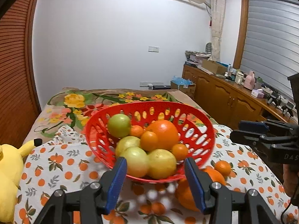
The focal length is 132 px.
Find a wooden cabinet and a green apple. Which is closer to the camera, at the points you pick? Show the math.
Wooden cabinet: pixel (226, 99), depth ≈ 141.0 cm
Green apple: pixel (119, 125), depth ≈ 25.5 cm
Depths: 25.5 < 141.0
Closer to the camera: green apple
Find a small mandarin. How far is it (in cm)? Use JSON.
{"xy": [222, 168], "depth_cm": 25.5}
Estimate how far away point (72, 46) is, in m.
1.35
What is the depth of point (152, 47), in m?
1.80
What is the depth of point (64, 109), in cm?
85.6
